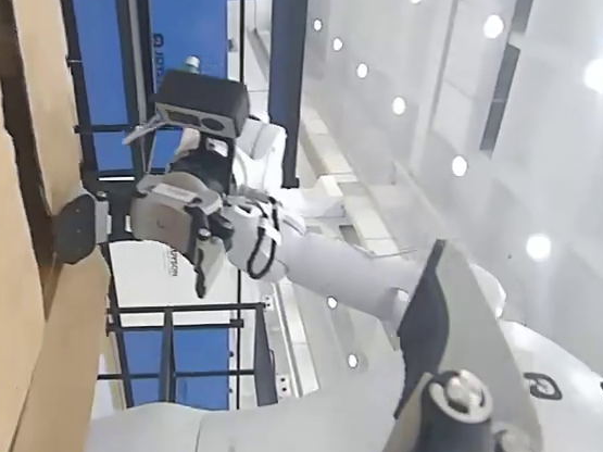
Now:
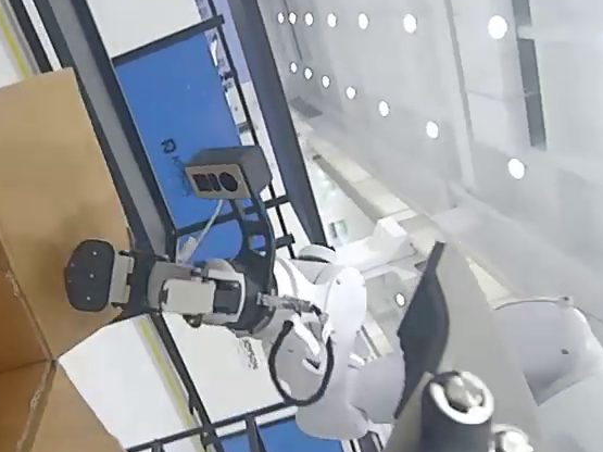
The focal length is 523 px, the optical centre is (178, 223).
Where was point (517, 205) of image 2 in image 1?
[447, 200]
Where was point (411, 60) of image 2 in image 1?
[405, 30]
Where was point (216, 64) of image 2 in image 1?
out of view
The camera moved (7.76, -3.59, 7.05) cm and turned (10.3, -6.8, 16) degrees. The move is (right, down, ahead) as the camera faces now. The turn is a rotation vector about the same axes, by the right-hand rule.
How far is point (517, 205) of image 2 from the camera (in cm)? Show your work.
Match in image 1: (447, 200)
Lens distortion: too large to triangulate
Depth by eye ≈ 525.0 cm
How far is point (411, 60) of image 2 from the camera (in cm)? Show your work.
Match in image 1: (405, 30)
Lens distortion: small
Without the rotation = (405, 30) rotated by (-10.3, 6.8, -16) degrees = (416, 61)
Disparity in x = 416 - 411 = 5 px, too small to triangulate
Depth by eye ≈ 576.6 cm
